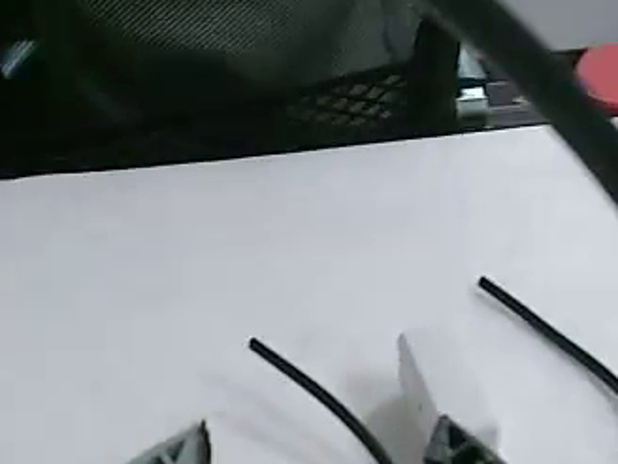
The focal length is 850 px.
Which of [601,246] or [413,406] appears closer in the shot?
[413,406]

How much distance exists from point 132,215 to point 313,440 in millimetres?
192

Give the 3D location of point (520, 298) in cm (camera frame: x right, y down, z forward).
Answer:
(8.9, 2.9, 36.5)

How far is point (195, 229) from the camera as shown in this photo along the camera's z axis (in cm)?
42.6

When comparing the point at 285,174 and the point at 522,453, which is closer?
the point at 522,453

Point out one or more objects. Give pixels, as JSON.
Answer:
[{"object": "held cable", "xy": [596, 159]}]

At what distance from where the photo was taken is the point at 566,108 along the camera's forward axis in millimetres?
88

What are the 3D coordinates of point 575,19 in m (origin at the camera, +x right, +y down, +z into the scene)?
(0.606, -0.481, 2.031)

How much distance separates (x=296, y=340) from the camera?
34.7 cm

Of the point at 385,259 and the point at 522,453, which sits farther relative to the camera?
the point at 385,259

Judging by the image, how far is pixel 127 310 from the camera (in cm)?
37.0

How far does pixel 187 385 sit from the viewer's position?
325 millimetres

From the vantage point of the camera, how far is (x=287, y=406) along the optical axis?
313mm

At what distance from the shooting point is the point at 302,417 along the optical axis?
30.8cm

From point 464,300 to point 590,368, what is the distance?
0.203ft

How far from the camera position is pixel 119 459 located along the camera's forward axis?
0.959ft

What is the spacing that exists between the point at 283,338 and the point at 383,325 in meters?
0.04

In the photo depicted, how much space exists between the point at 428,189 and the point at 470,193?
0.069 feet
